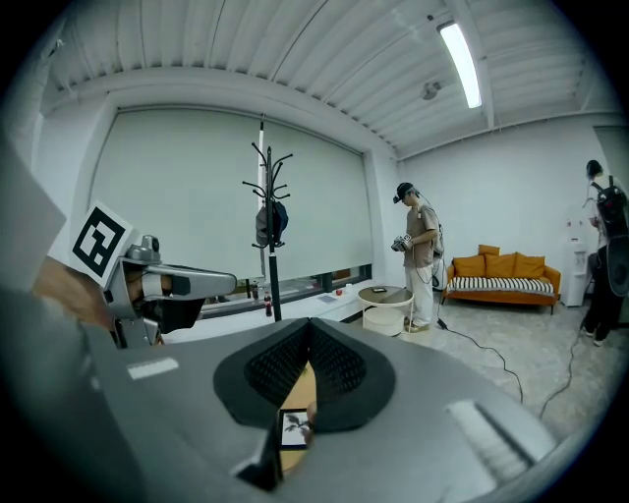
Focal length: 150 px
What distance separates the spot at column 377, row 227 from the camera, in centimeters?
It's roughly 214.6 cm from the lens.
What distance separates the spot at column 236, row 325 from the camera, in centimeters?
It's roughly 106.8 cm from the lens.
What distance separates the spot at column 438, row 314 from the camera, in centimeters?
It's roughly 146.1 cm from the lens.
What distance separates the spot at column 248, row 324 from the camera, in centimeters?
It's roughly 109.9 cm from the lens.
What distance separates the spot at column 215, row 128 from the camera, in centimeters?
It's roughly 111.3 cm from the lens.
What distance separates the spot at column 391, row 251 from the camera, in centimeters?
It's roughly 218.5 cm from the lens.
